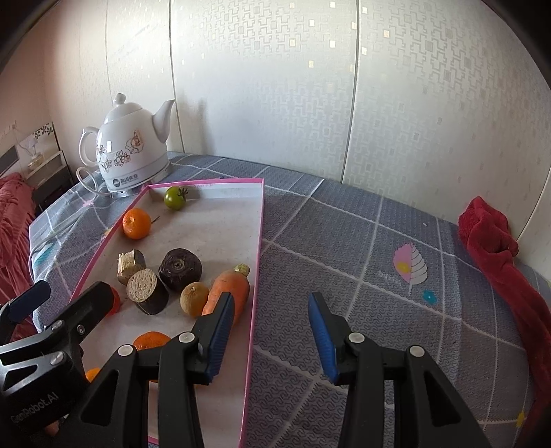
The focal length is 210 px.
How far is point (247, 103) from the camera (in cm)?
32.3
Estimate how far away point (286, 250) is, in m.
0.224
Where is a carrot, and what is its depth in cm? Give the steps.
Position in the image: (234, 282)
Opposite edges: (212, 285), (247, 298)
Apparent size = sqrt((247 - 212)^2 + (298 - 285)^2) = 37 px
True size: about 2.9 cm
Distance = focal length * true size / apparent size = 210 * 2.9 / 37 = 16.5 cm
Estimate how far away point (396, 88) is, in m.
0.198
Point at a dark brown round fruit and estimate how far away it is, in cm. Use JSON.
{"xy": [180, 268], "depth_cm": 17.8}
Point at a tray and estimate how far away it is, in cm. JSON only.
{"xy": [219, 224], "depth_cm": 25.3}
